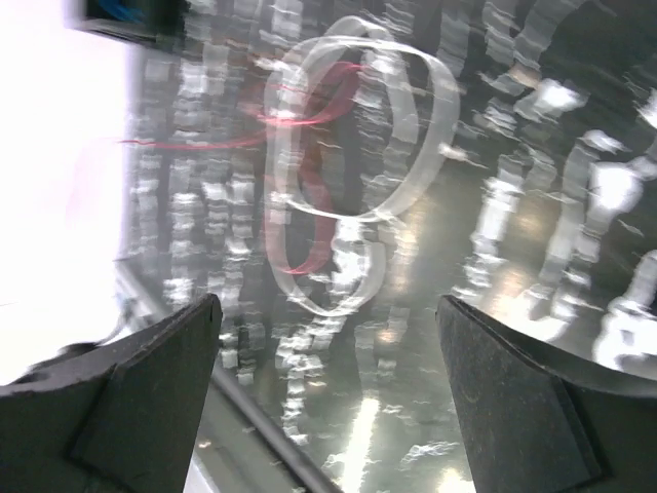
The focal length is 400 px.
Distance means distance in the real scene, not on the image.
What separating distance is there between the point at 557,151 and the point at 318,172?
167 millimetres

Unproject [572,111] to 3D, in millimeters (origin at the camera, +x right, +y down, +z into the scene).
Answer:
(105, -61, 175)

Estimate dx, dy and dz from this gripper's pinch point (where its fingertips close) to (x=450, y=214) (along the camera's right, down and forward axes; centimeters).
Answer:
(6.7, -4.0, 7.4)

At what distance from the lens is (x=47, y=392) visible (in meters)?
0.060

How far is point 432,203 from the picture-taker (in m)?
0.231

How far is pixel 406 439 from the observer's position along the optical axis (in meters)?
0.255

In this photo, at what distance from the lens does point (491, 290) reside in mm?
207

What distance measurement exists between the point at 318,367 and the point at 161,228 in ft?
1.149

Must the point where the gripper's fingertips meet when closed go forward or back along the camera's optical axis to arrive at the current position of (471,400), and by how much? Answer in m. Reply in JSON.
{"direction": "back", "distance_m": 0.037}

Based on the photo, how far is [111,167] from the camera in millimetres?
704

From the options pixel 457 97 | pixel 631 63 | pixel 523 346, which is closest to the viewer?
pixel 523 346

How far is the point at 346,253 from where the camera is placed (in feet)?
0.937

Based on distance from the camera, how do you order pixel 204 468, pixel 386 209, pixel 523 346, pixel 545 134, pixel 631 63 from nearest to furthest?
1. pixel 523 346
2. pixel 631 63
3. pixel 545 134
4. pixel 386 209
5. pixel 204 468

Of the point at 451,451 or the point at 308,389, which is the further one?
the point at 308,389

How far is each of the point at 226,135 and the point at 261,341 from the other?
208 millimetres

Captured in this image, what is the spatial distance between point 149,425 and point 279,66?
0.310 metres

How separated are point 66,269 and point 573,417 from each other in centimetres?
83.4

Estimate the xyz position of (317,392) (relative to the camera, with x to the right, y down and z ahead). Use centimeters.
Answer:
(-1.2, 11.3, 31.9)

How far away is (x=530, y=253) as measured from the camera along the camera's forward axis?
19.2cm

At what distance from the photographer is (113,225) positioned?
745mm

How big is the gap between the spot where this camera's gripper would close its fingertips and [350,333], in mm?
145

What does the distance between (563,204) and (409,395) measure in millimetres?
144

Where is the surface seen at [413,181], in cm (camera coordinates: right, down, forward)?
(4.8, -4.1, 24.0)

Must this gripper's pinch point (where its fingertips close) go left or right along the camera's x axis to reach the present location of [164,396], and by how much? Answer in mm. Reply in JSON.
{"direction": "left", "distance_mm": 40}

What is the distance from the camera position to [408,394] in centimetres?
25.2

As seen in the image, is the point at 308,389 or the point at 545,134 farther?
the point at 308,389

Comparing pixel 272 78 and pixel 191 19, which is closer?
pixel 272 78
